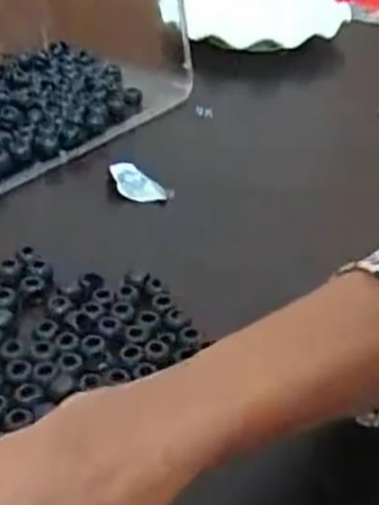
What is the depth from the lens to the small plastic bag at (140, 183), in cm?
52.9
